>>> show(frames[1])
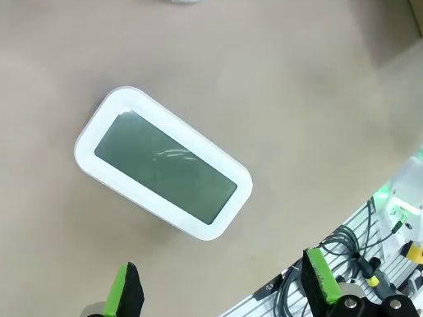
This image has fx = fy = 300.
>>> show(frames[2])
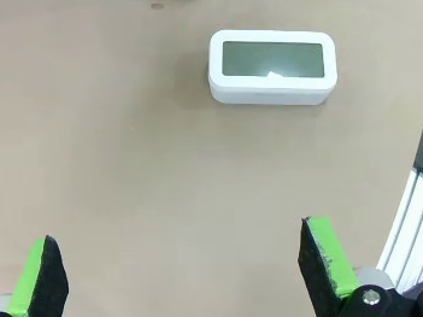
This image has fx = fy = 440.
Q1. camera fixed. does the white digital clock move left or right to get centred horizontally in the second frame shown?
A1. left

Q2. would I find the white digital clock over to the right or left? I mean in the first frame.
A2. left

